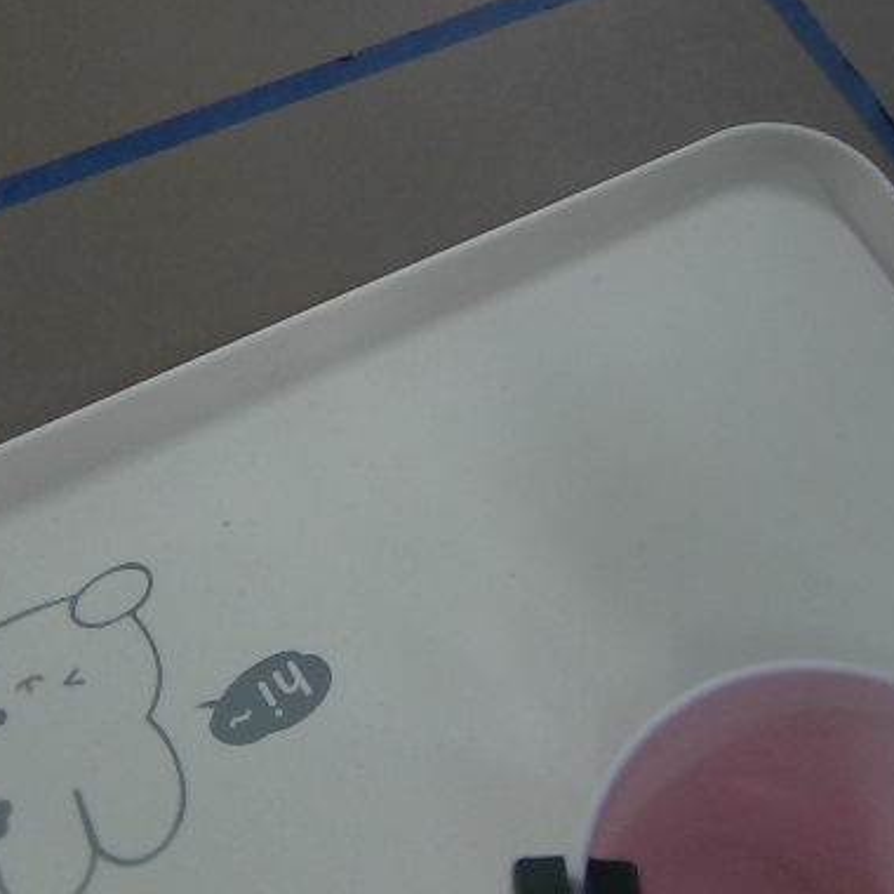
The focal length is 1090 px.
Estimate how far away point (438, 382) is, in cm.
28.2
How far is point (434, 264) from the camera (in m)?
0.291
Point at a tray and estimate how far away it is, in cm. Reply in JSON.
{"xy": [450, 375], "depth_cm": 28.4}
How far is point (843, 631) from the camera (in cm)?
26.0
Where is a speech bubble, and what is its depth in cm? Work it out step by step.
Position in the image: (267, 695)
Endpoints: (211, 726), (328, 667)
Apparent span = sqrt((328 - 211)**2 + (726 - 667)**2) = 131 px
Physical span ~ 2.8 cm
Depth = focal length * physical span / apparent span = 1090 * 2.8 / 131 = 23.3 cm
